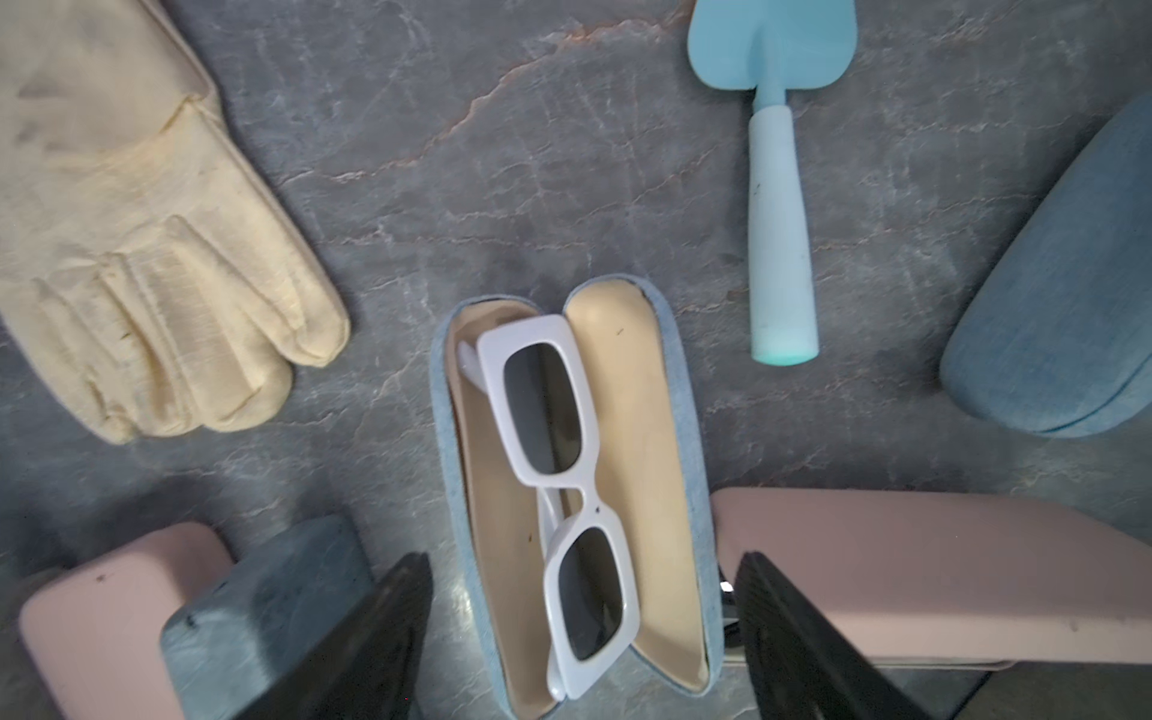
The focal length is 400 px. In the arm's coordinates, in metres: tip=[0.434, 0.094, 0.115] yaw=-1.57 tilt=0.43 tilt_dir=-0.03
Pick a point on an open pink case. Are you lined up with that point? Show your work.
Open pink case: pixel (935, 573)
Going straight down, the gripper lands at: (577, 477)
Offset right in the image: about 0.115 m
Offset up in the image: about -0.018 m
Image right, in the arm's axes = (cos(yaw), sin(yaw)) = (cos(-1.57), sin(-1.57)) = (0.001, -1.000)
Image up, in the arm's axes = (-sin(yaw), cos(yaw)) = (1.000, 0.001)
Move = offset right * image right + offset up * image up = 0.115 * (0.001, -1.000) + (-0.018) * (1.000, 0.001) = (-0.018, -0.115) m
Goal = tip + move = (0.434, 0.094) + (-0.018, -0.115) = (0.416, -0.021) m
Length of the move = sqrt((-0.018)^2 + (-0.115)^2) = 0.116 m
Lined up (within 0.02 m)? 0.116 >= 0.02, so no
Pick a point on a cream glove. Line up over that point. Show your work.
Cream glove: pixel (143, 261)
Going straight down, the gripper lands at: (577, 477)
Offset right in the image: about -0.195 m
Offset up in the image: about 0.083 m
Image right, in the arm's axes = (cos(yaw), sin(yaw)) = (cos(-1.57), sin(-1.57)) = (0.001, -1.000)
Image up, in the arm's axes = (-sin(yaw), cos(yaw)) = (1.000, 0.001)
Move = offset right * image right + offset up * image up = -0.195 * (0.001, -1.000) + 0.083 * (1.000, 0.001) = (0.083, 0.195) m
Goal = tip + move = (0.434, 0.094) + (0.083, 0.195) = (0.517, 0.289) m
Length of the move = sqrt(0.083^2 + 0.195^2) = 0.212 m
Lined up before the move (within 0.02 m)? 0.212 >= 0.02, so no
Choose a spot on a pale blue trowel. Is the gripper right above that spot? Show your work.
Pale blue trowel: pixel (779, 218)
Going straight down, the gripper lands at: (577, 477)
Offset right in the image: about 0.083 m
Offset up in the image: about 0.099 m
Image right, in the arm's axes = (cos(yaw), sin(yaw)) = (cos(-1.57), sin(-1.57)) = (0.001, -1.000)
Image up, in the arm's axes = (-sin(yaw), cos(yaw)) = (1.000, 0.001)
Move = offset right * image right + offset up * image up = 0.083 * (0.001, -1.000) + 0.099 * (1.000, 0.001) = (0.099, -0.083) m
Goal = tip + move = (0.434, 0.094) + (0.099, -0.083) = (0.533, 0.011) m
Length of the move = sqrt(0.099^2 + (-0.083)^2) = 0.129 m
Lined up (within 0.02 m)? 0.129 >= 0.02, so no
